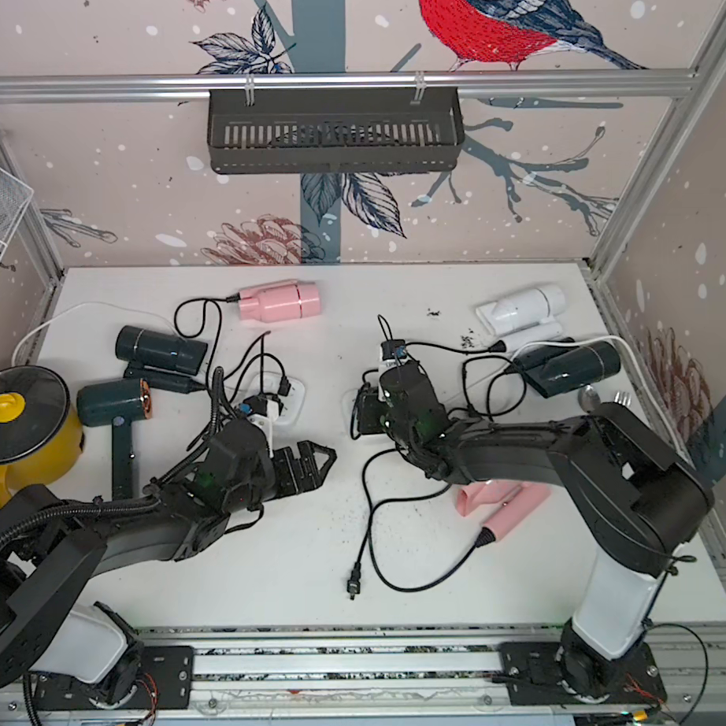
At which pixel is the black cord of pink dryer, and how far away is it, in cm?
(231, 299), 114.4 cm
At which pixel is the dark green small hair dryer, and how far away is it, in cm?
(168, 364), 103.6 cm
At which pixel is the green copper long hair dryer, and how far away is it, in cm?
(118, 403), 94.4 cm
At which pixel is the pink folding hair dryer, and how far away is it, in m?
(281, 300), 1.098 m
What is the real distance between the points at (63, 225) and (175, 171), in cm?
28.5
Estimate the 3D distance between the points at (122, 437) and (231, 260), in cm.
48.1
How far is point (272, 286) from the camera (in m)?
1.16
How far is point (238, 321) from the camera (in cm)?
113.0
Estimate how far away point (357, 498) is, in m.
0.91
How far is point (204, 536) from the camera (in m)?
0.66
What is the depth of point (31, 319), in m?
1.20
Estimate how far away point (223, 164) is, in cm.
92.6
